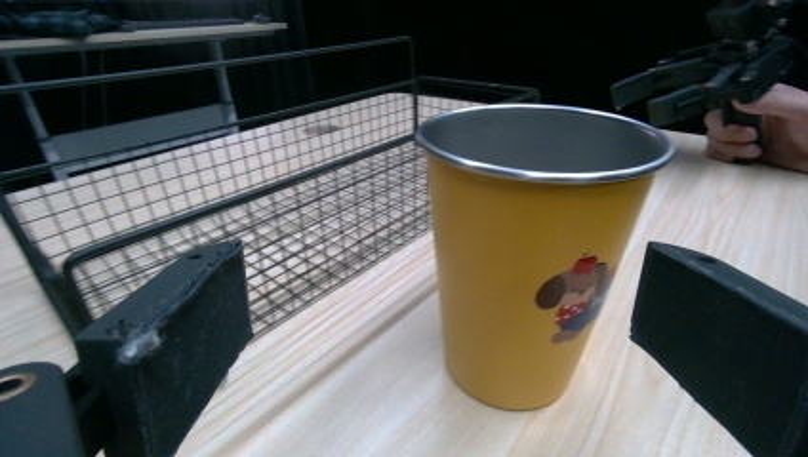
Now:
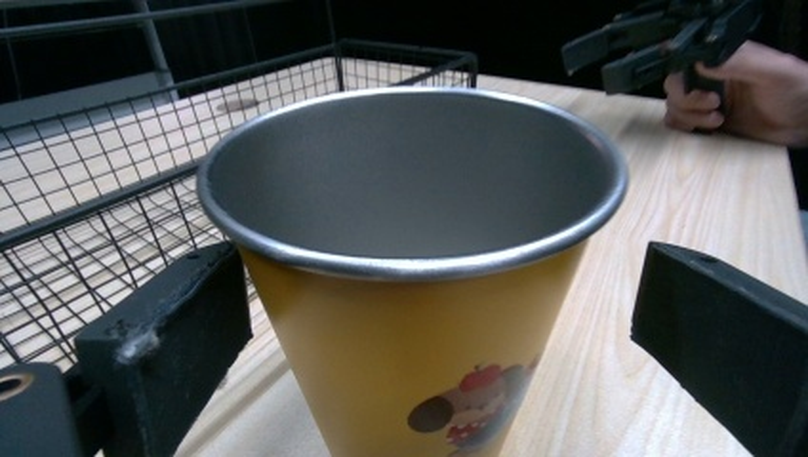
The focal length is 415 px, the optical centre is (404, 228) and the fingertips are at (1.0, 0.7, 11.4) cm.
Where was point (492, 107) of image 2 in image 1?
[575, 118]
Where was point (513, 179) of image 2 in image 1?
[590, 166]
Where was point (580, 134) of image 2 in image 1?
[640, 130]
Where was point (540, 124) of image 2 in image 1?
[609, 127]
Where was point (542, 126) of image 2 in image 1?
[611, 129]
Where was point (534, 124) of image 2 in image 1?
[605, 128]
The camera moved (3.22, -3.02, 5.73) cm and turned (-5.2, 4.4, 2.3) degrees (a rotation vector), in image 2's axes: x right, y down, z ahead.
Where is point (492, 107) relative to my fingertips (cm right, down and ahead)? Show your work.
Match in image 1: (575, 118)
Lens distortion: small
Without the rotation = (575, 118) rotated by (5.2, -4.4, -2.3) degrees = (538, 74)
Shift in x = 538 - 492 = 46 px
Pixels from centre = 538 - 404 = 134 px
Depth = (focal length · move right - pixels from centre · move ahead) / shift = (415 · 3.22 - 134 · 5.73) / 46 = (1336.3 - 767.82) / 46 = 568.48 / 46 = 12.4 cm
Right of the camera = (x - centre x) · depth / focal length = (492 - 404) · 12.4 / 415 = 2.6 cm
Down from the camera = (y - centre y) · depth / focal length = (107 - 228) · 12.4 / 415 = -3.6 cm
From the fingertips = (right, down, depth) - fingertips = (2.6, -3.6, 12.4) - (1.0, 0.7, 11.4) = (1.6, -4.3, 1.0) cm
Between the fingers? no
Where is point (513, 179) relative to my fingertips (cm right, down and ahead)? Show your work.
Match in image 1: (590, 166)
Lens distortion: small
Without the rotation = (590, 166) rotated by (5.2, -4.4, -2.3) degrees = (553, 123)
Shift in y = 123 - 179 = -56 px
Pixels from centre = 123 - 228 = -105 px
Depth = (focal length · move down - pixels from centre · move ahead) / shift = (415 · (-3.02) - (-105) · 5.73) / (-56) = (-1253.3 - (-601.65)) / (-56) = -651.65 / (-56) = 11.6 cm
Right of the camera = (x - centre x) · depth / focal length = (513 - 404) · 11.6 / 415 = 3.0 cm
Down from the camera = (y - centre y) · depth / focal length = (179 - 228) · 11.6 / 415 = -1.4 cm
From the fingertips = (right, down, depth) - fingertips = (3.0, -1.4, 11.6) - (1.0, 0.7, 11.4) = (2.0, -2.1, 0.2) cm
Between the fingers? no
